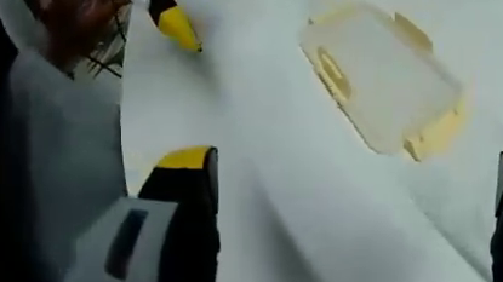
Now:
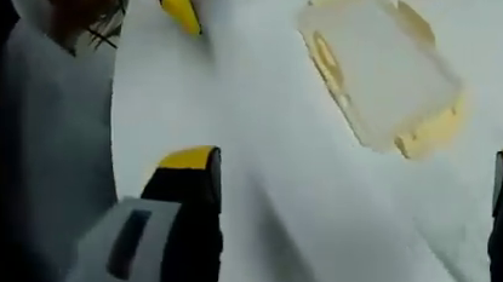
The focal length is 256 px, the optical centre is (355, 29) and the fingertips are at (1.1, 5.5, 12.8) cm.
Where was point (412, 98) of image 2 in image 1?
[416, 104]
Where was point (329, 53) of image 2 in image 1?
[335, 68]
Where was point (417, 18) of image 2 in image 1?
[414, 29]
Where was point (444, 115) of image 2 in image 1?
[447, 116]
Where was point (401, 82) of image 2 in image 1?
[405, 90]
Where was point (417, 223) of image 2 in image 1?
[428, 218]
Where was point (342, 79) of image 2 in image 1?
[350, 91]
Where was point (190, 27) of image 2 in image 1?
[188, 44]
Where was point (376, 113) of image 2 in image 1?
[383, 120]
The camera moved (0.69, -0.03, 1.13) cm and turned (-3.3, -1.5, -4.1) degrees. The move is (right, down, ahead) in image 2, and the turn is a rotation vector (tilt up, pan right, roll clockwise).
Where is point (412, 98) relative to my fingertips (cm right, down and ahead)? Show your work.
Same point in image 1: (416, 104)
Lens distortion: small
With the camera's turn undone = (416, 104) rotated by (3.3, 1.5, 4.1) degrees = (417, 93)
Parallax in x = 417 - 412 = 5 px, too small to triangulate
Estimated depth: about 21.5 cm
Right of the camera: about 5.0 cm
Down from the camera: about 6.1 cm
From the fingertips = (right, down, depth) - fingertips = (5.0, 6.1, 21.5) - (1.1, 5.5, 12.8) = (3.9, 0.6, 8.7) cm
Between the fingers? no
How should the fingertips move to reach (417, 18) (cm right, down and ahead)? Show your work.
Same point in image 1: (414, 29)
Lens distortion: small
With the camera's turn undone = (414, 29) rotated by (3.3, 1.5, 4.1) degrees = (422, 19)
Parallax in x = 422 - 417 = 5 px, too small to triangulate
Estimated depth: about 24.7 cm
Right of the camera = (x - centre x) * depth / focal length = (417 - 355) * 24.7 / 256 = 6.0 cm
Down from the camera = (y - centre y) * depth / focal length = (18 - 29) * 24.7 / 256 = -1.1 cm
From the fingertips = (right, down, depth) - fingertips = (6.0, -1.1, 24.7) - (1.1, 5.5, 12.8) = (4.9, -6.6, 11.9) cm
Between the fingers? no
